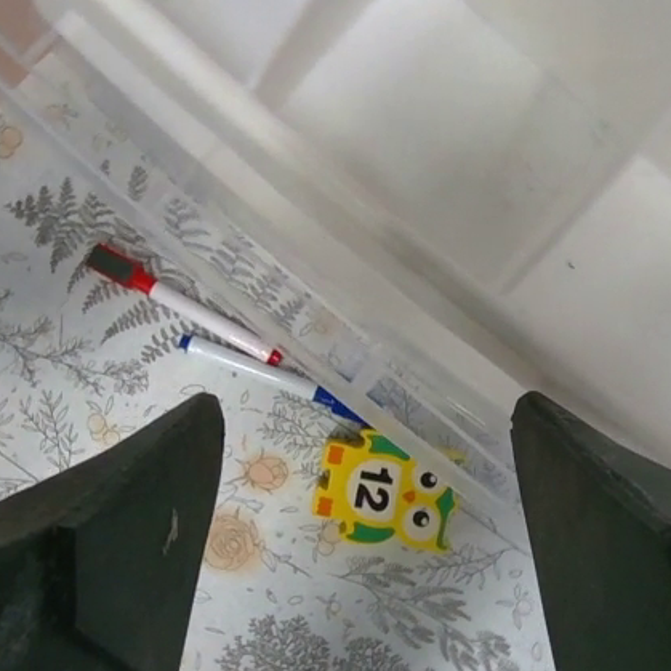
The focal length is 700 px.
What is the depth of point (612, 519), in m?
0.09
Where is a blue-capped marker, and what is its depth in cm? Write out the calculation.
Position in the image: (200, 346)
Endpoints: (181, 338), (348, 408)
Apparent size = sqrt((348 - 181)^2 + (408 - 338)^2) = 181 px
True size: about 8.9 cm
Distance from the camera = focal length * true size / apparent size = 700 * 8.9 / 181 = 34.4 cm
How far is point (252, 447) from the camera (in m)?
0.35
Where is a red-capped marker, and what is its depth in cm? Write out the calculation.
Position in the image: (106, 261)
Endpoints: (90, 252), (281, 359)
Apparent size = sqrt((281 - 90)^2 + (359 - 252)^2) = 219 px
True size: about 10.6 cm
Distance from the camera = focal length * true size / apparent size = 700 * 10.6 / 219 = 33.9 cm
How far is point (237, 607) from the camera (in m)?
0.34
